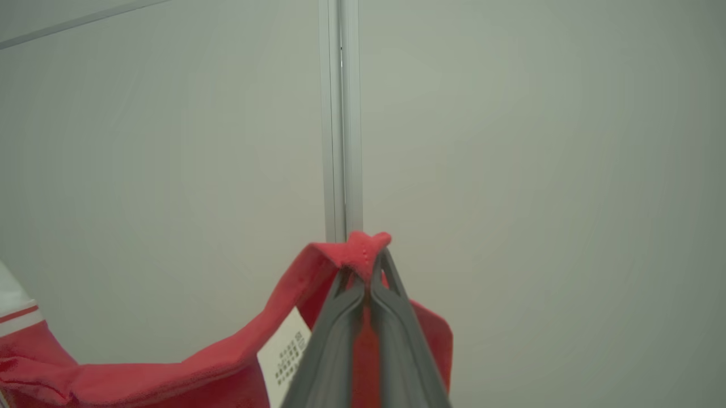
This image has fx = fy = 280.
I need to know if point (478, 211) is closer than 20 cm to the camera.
No.
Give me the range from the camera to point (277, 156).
Maybe 52.1 cm.
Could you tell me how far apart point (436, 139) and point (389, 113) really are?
9.1 cm or so.
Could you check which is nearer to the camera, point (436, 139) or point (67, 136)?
The nearer one is point (436, 139).
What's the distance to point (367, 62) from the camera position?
It's roughly 47.4 cm from the lens.
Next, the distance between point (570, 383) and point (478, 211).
Roughly 31.3 cm.
